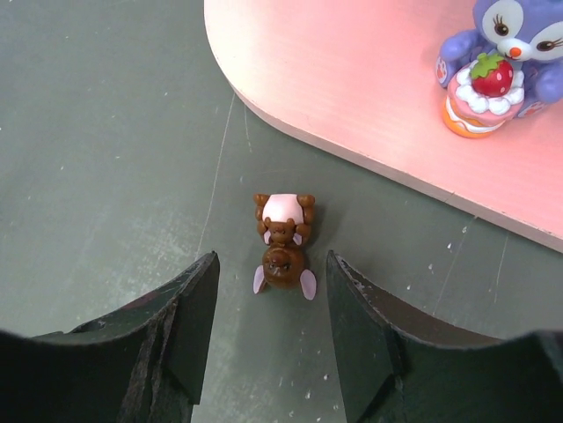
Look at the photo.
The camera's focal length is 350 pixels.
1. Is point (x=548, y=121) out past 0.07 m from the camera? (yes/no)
yes
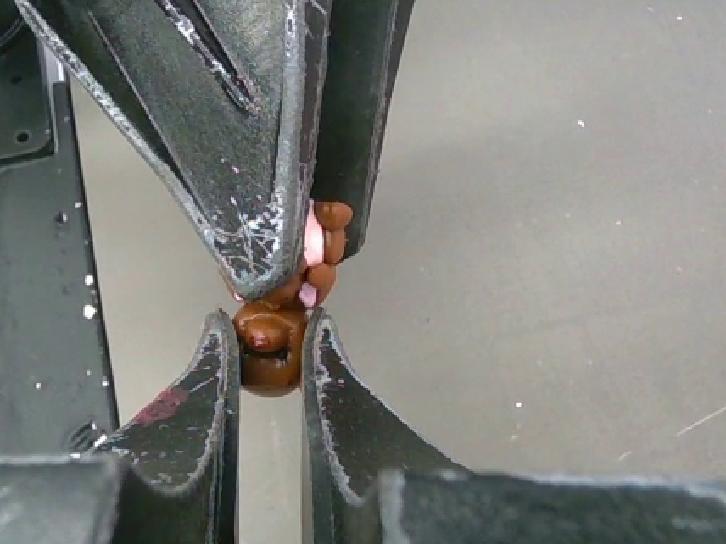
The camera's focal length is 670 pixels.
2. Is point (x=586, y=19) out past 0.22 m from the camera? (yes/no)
yes
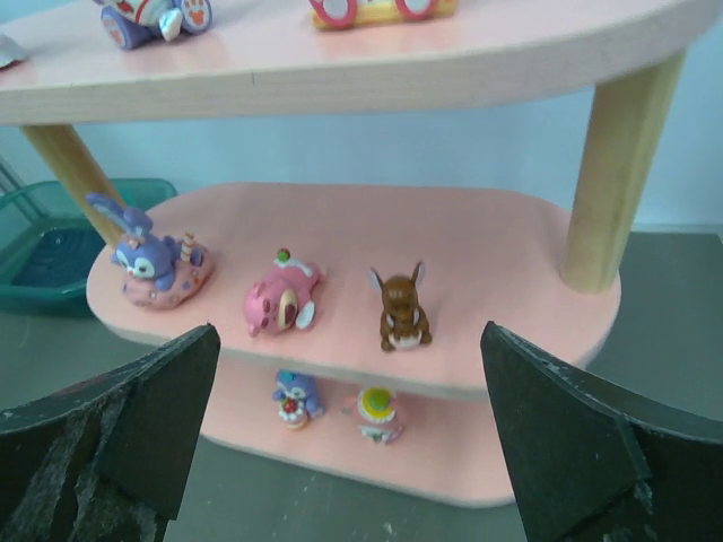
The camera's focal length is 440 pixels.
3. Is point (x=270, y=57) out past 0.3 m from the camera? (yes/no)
no
